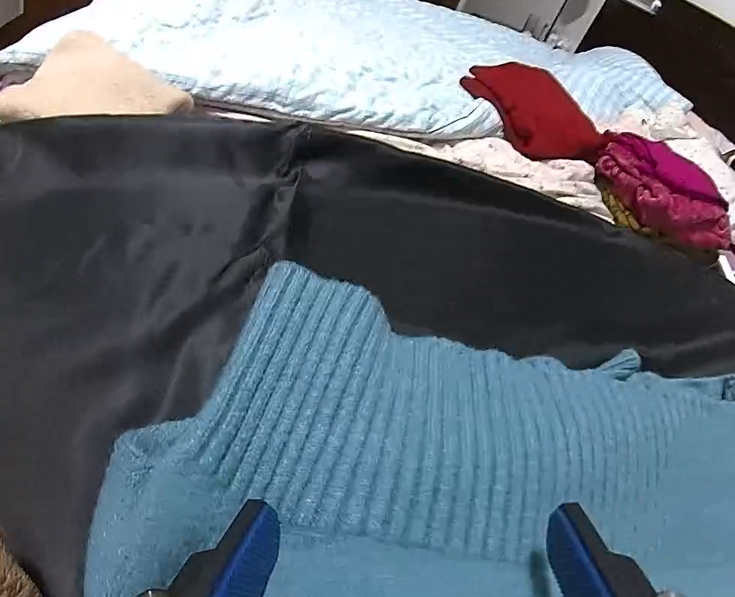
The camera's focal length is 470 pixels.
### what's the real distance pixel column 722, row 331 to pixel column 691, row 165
73.9 cm.

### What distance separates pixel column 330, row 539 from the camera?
10.3 cm.

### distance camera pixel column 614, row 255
28.2 cm.

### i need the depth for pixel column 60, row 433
12.5 cm.

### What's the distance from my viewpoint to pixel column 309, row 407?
12.7 cm.

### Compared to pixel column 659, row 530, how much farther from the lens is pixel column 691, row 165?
66.1 cm.

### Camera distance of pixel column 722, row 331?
27.5 cm.

